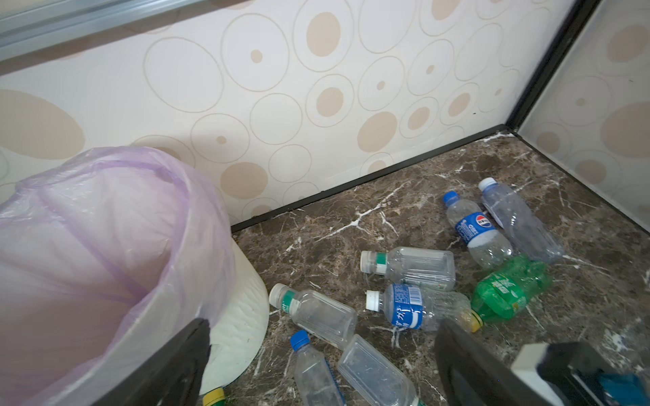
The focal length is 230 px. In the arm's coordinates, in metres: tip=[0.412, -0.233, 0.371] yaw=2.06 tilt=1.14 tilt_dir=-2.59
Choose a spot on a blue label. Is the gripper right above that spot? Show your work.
Blue label: at (407, 295)
Spot straight below the gripper: (348, 379)
Gap right in the picture ≈ 0.106 m
Gap up in the picture ≈ 0.102 m
Picture right, in the arm's axes = (cos(yaw), sin(yaw)) = (cos(2.06), sin(2.06)) = (-0.470, 0.883)
Picture up, in the arm's axes = (-sin(yaw), cos(yaw)) = (-0.883, -0.470)
Move = gap right × picture right + gap up × picture up = 0.106 × (-0.470, 0.883) + 0.102 × (-0.883, -0.470) = (-0.140, 0.046) m
New position = tip + move = (0.412, -0.233) + (-0.140, 0.046) = (0.272, -0.187) m
Distance to move = √((-0.140)² + 0.046²) = 0.147 m
Lined up (within 0.02 m)? 0.147 ≥ 0.02, so no
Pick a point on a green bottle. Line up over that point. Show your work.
Green bottle: at (504, 292)
Spot straight below the gripper: (348, 379)
Gap right in the picture ≈ 0.254 m
Gap up in the picture ≈ 0.099 m
Picture right, in the arm's axes = (cos(yaw), sin(yaw)) = (cos(2.06), sin(2.06)) = (-0.470, 0.883)
Picture up, in the arm's axes = (-sin(yaw), cos(yaw)) = (-0.883, -0.470)
Move = gap right × picture right + gap up × picture up = 0.254 × (-0.470, 0.883) + 0.099 × (-0.883, -0.470) = (-0.207, 0.178) m
New position = tip + move = (0.412, -0.233) + (-0.207, 0.178) = (0.205, -0.055) m
Distance to move = √((-0.207)² + 0.178²) = 0.273 m
Already lined up (within 0.02 m)? 0.273 ≥ 0.02, so no
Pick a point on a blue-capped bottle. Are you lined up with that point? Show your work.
Blue-capped bottle: at (488, 246)
Spot straight below the gripper: (348, 379)
Gap right in the picture ≈ 0.266 m
Gap up in the picture ≈ 0.177 m
Picture right, in the arm's axes = (cos(yaw), sin(yaw)) = (cos(2.06), sin(2.06)) = (-0.470, 0.883)
Picture up, in the arm's axes = (-sin(yaw), cos(yaw)) = (-0.883, -0.470)
Move = gap right × picture right + gap up × picture up = 0.266 × (-0.470, 0.883) + 0.177 × (-0.883, -0.470) = (-0.281, 0.152) m
New position = tip + move = (0.412, -0.233) + (-0.281, 0.152) = (0.131, -0.081) m
Distance to move = √((-0.281)² + 0.152²) = 0.319 m
Lined up (within 0.02 m)? 0.319 ≥ 0.02, so no
